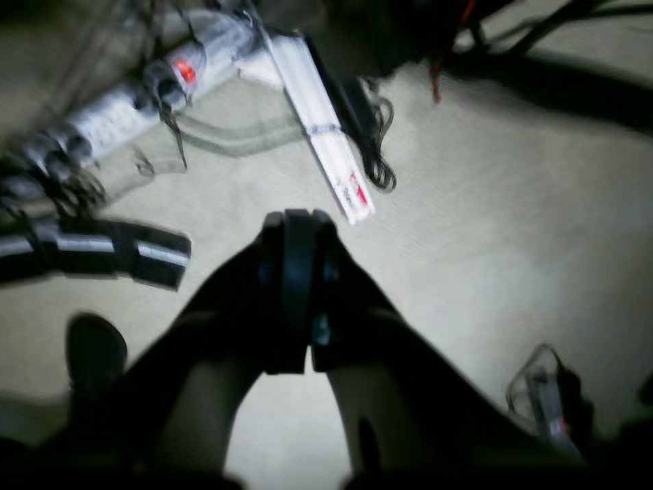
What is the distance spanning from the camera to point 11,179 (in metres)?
0.598

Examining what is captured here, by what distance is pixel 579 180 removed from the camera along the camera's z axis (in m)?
1.075

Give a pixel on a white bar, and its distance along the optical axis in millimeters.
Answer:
(325, 136), 770 millimeters

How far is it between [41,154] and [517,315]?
133.3 cm

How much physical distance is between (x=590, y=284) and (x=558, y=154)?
49.8 centimetres

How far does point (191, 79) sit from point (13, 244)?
46.3 centimetres

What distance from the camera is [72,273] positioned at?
0.709 m

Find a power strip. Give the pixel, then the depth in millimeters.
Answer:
[121,116], 592 millimeters

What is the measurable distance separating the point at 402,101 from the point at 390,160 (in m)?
0.131

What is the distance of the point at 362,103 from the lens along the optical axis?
2.534 feet

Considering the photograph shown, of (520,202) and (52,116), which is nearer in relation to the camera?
(52,116)

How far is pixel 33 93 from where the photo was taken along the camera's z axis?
0.581 metres

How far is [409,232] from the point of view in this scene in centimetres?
99.9

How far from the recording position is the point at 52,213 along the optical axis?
0.666m

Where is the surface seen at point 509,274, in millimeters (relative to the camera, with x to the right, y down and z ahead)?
(542, 89, 1157)

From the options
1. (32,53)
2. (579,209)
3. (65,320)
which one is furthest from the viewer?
(579,209)

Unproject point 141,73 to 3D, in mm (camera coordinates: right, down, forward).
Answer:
(-314, -292, 602)

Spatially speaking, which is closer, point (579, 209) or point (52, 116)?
point (52, 116)

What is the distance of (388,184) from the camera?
917 millimetres
